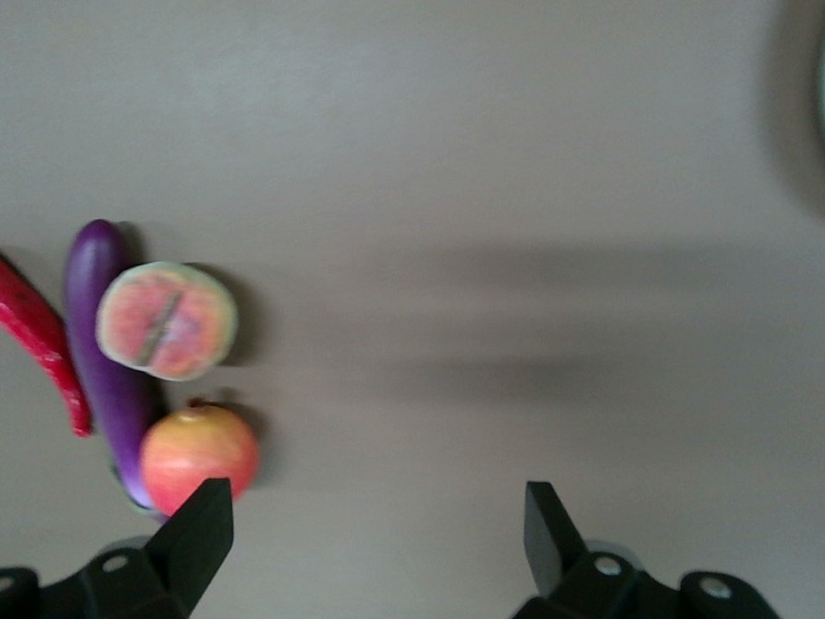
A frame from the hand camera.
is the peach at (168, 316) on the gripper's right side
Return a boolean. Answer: false
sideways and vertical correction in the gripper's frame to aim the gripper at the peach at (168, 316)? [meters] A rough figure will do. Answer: 0.14 m left; 0.04 m up
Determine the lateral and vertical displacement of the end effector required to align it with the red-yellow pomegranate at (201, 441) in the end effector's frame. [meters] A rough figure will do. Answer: 0.13 m left; 0.05 m down
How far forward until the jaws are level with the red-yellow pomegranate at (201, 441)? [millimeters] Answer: 169 mm
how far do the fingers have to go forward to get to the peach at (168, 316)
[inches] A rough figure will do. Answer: 6 in
